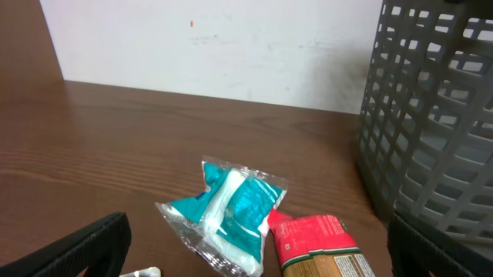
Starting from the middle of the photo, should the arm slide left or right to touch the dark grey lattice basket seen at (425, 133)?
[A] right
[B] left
A
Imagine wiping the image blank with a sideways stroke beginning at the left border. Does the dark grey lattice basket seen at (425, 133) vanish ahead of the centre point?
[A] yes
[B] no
B
